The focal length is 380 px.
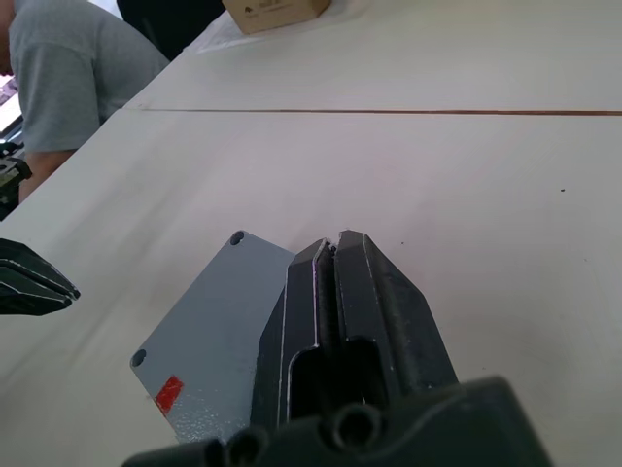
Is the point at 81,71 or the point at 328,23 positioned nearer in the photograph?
the point at 328,23

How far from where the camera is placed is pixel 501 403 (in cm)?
4.7

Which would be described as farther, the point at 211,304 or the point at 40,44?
the point at 40,44

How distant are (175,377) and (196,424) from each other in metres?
0.020

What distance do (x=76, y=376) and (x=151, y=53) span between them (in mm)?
843

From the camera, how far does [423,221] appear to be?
18.9 centimetres

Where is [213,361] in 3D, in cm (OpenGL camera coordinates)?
(-2.9, -3.8, -11.2)

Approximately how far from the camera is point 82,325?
0.866 feet

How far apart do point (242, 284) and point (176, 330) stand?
0.028 meters

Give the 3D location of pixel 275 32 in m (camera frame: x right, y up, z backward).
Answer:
(-0.044, 0.249, -0.476)

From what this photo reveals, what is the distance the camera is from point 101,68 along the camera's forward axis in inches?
32.24

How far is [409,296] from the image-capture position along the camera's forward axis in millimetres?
70

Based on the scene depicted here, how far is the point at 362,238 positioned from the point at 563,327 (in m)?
0.102

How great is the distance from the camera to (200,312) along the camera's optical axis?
5.14 inches

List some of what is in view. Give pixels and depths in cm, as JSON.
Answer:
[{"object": "person", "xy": [68, 68], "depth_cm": 76.7}]

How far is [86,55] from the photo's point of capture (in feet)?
2.584

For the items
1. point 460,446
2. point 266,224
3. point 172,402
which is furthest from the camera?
point 266,224

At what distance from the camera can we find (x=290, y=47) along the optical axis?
1.380 ft
